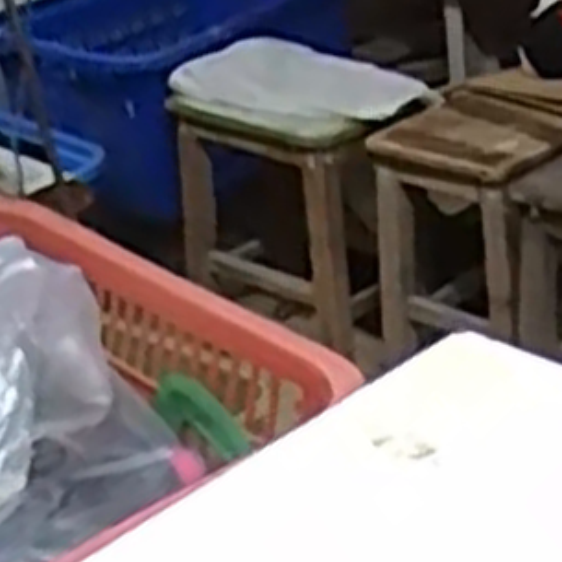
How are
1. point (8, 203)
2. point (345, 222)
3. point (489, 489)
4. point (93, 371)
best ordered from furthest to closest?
1. point (345, 222)
2. point (8, 203)
3. point (93, 371)
4. point (489, 489)

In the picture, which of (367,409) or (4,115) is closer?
(367,409)

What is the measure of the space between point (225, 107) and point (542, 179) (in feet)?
1.638

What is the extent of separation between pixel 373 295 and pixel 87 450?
4.184 feet

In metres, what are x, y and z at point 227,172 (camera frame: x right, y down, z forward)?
(-0.081, -0.167, 2.125)

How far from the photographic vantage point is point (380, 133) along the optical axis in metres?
1.841

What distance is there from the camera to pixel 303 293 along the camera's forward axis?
2.047m

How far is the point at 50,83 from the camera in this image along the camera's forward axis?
7.092 feet

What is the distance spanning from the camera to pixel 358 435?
0.603m

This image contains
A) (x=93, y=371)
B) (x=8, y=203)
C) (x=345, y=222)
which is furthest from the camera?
(x=345, y=222)

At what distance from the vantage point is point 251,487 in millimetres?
602

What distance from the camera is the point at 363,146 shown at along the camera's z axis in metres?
1.853

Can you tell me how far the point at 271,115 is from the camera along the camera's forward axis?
1.923 meters

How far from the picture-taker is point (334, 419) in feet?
2.036

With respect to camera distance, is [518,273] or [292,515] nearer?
[292,515]

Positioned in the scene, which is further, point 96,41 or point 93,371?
point 96,41

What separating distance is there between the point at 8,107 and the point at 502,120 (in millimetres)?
946

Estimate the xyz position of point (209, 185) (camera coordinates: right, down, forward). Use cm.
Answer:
(-10.8, -14.5, 210.5)

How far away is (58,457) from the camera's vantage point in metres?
0.705

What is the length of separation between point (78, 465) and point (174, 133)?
139.2 cm

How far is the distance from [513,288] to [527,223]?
4.30 inches

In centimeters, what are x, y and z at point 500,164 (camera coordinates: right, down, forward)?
(27.2, -14.4, 169.9)

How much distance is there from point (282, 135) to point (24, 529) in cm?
128.4
